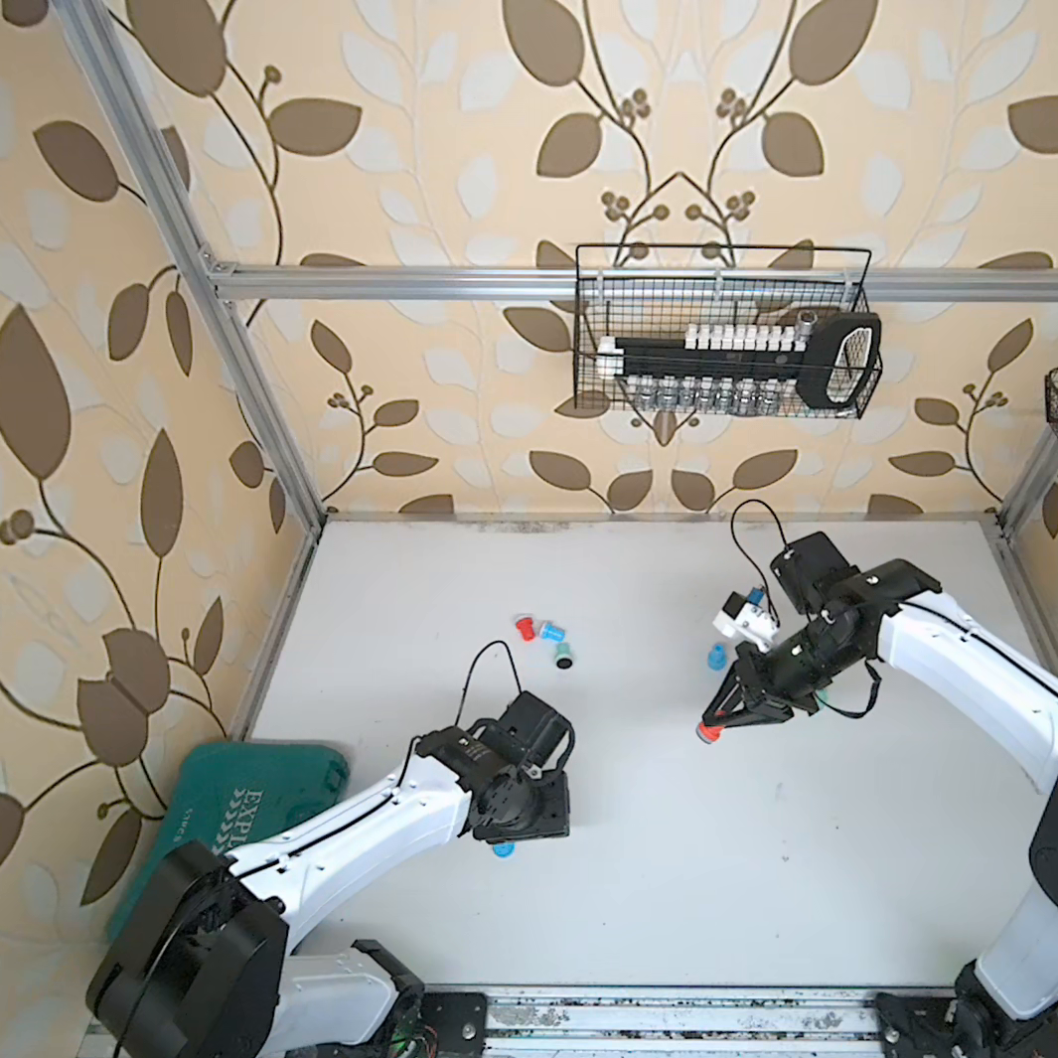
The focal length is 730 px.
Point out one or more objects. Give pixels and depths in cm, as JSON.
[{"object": "socket rail tool black", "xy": [834, 357], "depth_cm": 84.5}]
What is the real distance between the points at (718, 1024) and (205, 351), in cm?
103.4
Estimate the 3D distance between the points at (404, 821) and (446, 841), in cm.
6.3
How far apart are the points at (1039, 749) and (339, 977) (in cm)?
55.3
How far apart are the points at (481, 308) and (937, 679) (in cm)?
74.2
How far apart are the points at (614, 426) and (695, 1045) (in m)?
0.816
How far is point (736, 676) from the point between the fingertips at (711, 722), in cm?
6.9
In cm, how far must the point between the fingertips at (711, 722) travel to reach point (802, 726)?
9.6
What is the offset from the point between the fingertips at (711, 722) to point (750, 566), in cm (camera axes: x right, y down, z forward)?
4.5, -17.2, 1.4
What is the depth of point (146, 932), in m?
0.436
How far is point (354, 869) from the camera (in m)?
0.494
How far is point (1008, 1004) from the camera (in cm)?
63.1
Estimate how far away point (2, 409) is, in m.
0.643
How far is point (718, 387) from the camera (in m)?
0.880
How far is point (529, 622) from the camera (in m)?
1.084
